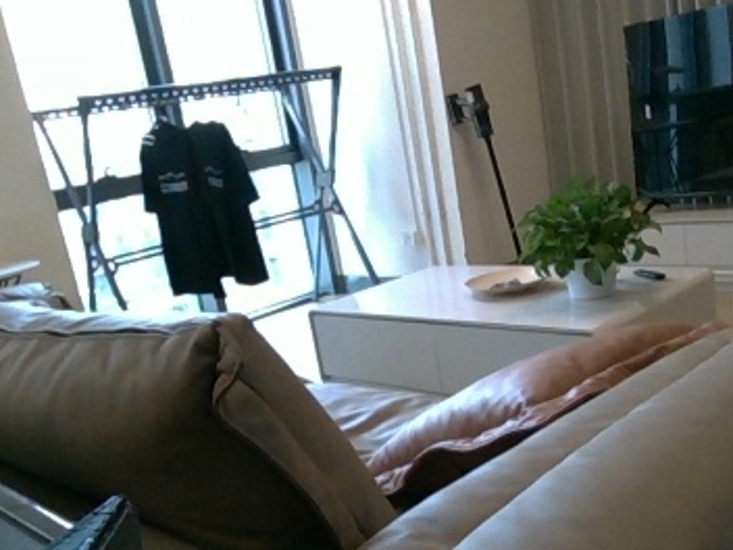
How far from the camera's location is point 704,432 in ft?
2.35

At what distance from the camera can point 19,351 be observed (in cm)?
83.8

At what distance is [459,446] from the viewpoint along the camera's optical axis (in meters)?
1.02

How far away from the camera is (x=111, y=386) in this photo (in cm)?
69.9

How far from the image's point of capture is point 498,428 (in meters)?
1.02

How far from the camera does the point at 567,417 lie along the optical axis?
90.4 cm

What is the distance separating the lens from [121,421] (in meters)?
0.68

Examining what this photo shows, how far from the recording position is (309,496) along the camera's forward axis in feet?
2.20

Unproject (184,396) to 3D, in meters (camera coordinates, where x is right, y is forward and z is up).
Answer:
(-0.141, 0.642, -0.095)

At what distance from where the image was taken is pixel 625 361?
112.8 centimetres

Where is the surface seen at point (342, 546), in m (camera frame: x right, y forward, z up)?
(-0.020, 0.687, -0.231)
